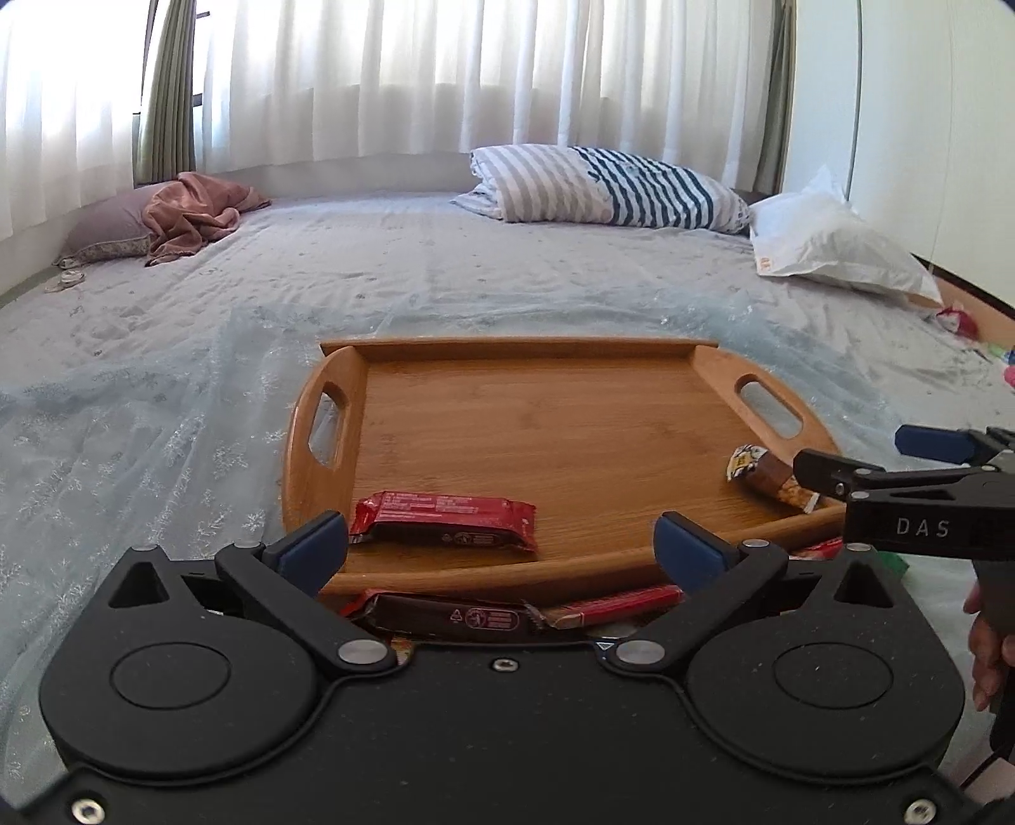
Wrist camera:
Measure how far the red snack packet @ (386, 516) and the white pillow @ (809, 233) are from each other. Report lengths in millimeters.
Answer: 1111 mm
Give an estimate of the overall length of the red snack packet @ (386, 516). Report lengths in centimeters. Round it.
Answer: 9 cm
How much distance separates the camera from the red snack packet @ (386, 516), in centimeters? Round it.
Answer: 22 cm
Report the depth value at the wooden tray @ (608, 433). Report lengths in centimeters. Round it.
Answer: 32 cm
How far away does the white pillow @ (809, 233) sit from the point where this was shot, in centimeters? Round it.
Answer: 89 cm
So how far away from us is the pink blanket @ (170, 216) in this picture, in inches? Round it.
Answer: 32 in
